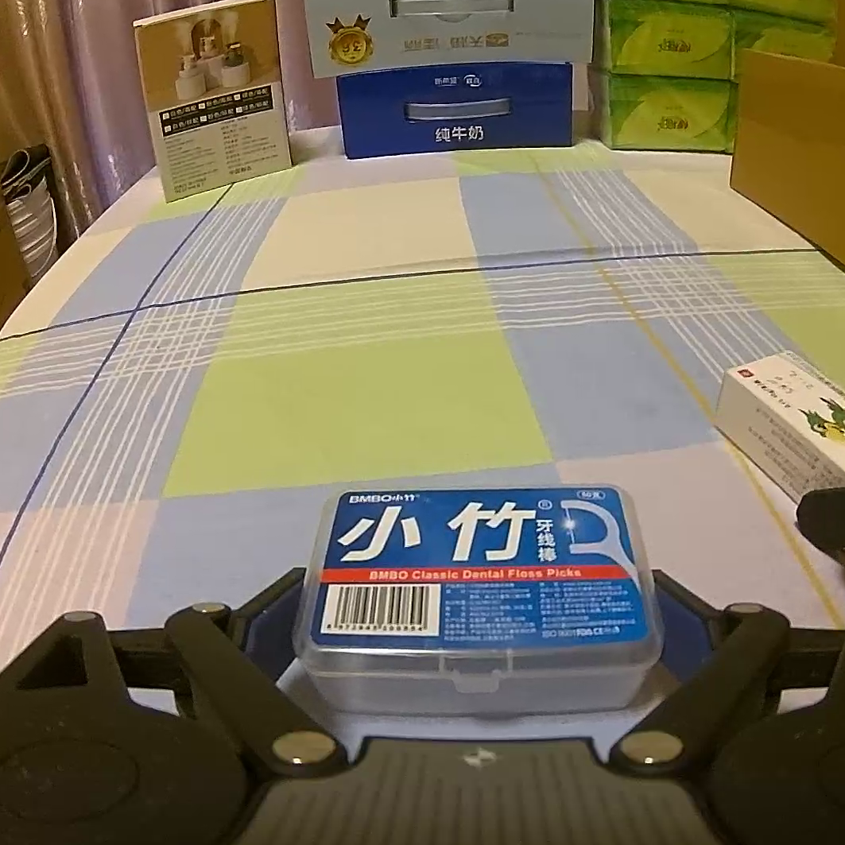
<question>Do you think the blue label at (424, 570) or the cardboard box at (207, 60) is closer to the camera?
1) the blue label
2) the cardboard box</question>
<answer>1</answer>
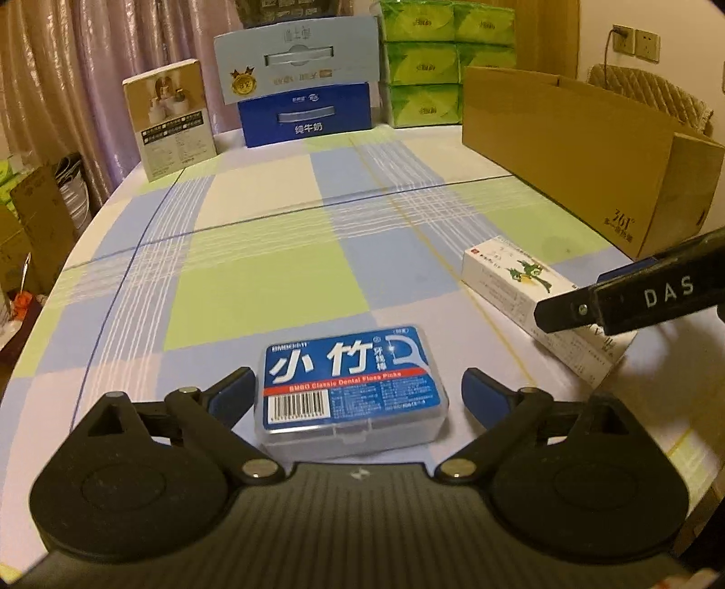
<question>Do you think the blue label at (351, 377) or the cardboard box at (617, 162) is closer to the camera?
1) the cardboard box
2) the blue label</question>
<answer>2</answer>
